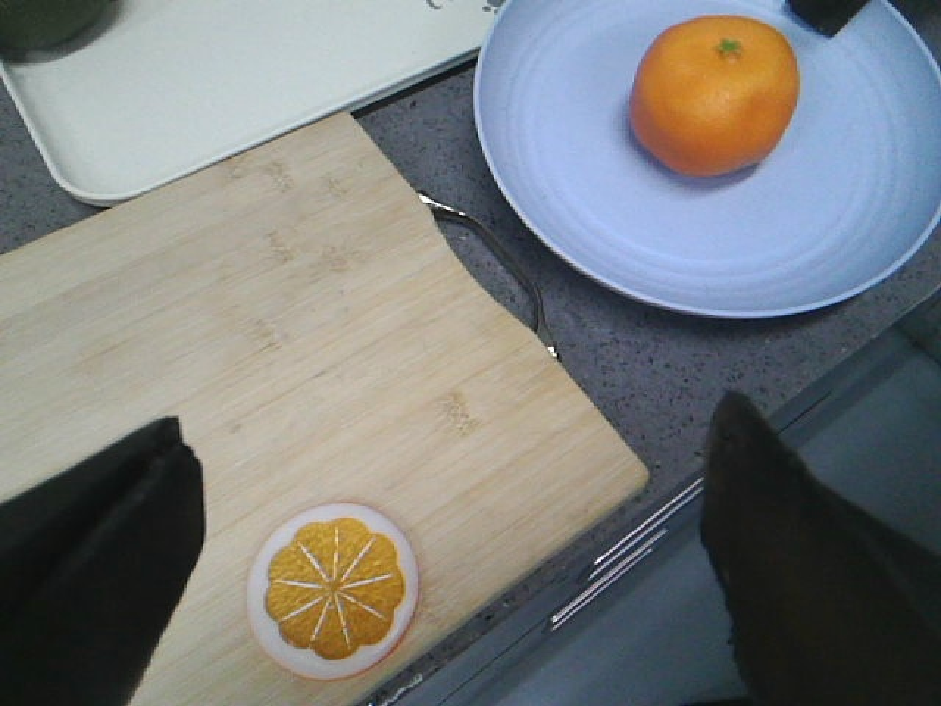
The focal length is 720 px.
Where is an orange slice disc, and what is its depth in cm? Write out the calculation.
Pixel: (334, 574)
Endpoints: (247, 591), (416, 591)
Size in the image = 416 - 247 = 169 px
Actual size ≈ 5.8 cm
Depth = focal length * actual size / size in the image = 720 * 5.8 / 169 = 24.7 cm
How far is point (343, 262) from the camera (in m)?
0.325
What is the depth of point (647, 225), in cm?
36.0
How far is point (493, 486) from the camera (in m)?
0.272
